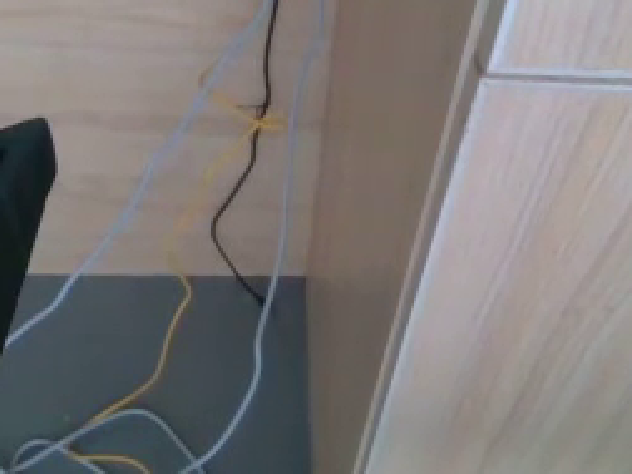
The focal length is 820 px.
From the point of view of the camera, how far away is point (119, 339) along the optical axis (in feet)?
3.78

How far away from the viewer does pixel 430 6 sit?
407 millimetres

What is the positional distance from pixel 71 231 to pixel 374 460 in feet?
2.20

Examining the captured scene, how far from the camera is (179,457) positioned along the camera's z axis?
3.495 ft

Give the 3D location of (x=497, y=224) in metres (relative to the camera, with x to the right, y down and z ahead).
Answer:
(0.088, -0.005, 0.409)

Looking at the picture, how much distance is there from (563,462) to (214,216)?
0.62 meters

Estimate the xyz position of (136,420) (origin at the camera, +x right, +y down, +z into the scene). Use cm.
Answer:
(-22.5, 23.3, 108.9)

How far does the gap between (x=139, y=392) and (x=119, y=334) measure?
0.09m

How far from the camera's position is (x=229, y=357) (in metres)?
1.14

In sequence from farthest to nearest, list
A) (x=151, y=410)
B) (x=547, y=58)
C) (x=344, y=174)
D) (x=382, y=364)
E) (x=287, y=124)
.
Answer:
(x=151, y=410)
(x=287, y=124)
(x=344, y=174)
(x=382, y=364)
(x=547, y=58)

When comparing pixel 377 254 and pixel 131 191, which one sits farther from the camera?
pixel 131 191

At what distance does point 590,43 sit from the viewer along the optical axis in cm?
32.6

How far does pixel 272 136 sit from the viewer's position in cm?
101.2

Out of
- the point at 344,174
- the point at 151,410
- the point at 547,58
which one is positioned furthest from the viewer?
the point at 151,410

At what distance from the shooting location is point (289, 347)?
3.776ft

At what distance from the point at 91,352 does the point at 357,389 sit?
0.61 m

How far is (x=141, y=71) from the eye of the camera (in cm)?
93.8

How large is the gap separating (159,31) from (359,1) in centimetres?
31.9

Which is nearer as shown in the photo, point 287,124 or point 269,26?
point 269,26

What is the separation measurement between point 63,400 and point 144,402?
0.336ft

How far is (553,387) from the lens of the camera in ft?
1.76

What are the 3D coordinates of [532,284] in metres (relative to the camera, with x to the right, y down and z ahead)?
(0.114, 0.026, 0.449)

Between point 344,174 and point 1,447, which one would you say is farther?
point 1,447
